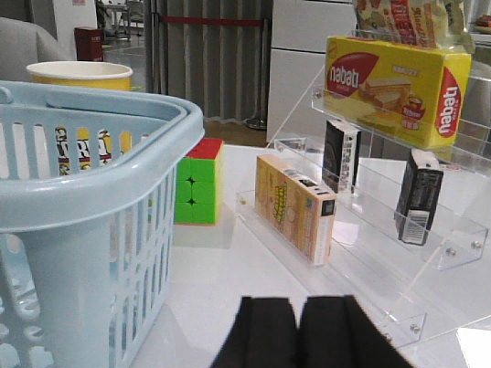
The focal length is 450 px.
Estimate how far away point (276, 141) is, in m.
0.610
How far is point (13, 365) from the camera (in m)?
0.267
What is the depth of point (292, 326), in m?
0.100
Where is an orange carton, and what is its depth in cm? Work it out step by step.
Position in the image: (403, 90)
Endpoints: (387, 133), (400, 45)
Apparent size = √((400 − 387)² + (133 − 45)²) = 89 px
Real size ≈ 9.0 cm
Distance = focal length × real size ÷ apparent size = 450 × 9.0 ÷ 89 = 45.5 cm
